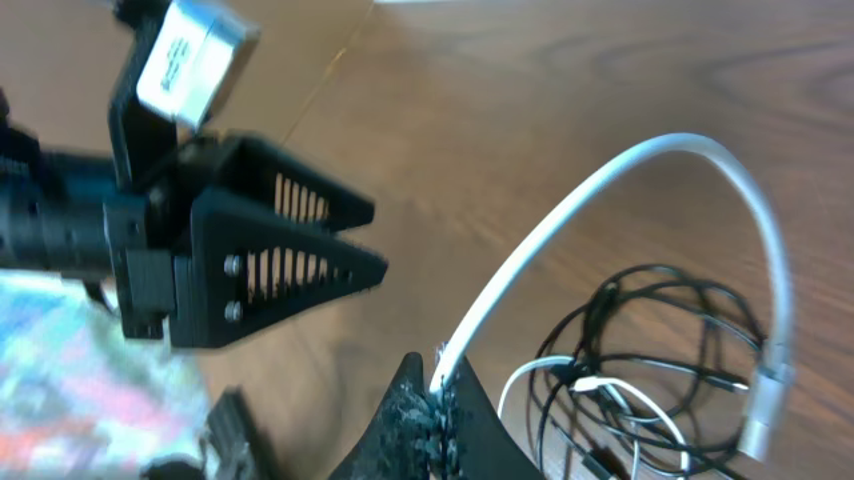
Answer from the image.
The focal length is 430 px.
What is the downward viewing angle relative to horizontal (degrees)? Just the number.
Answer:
45
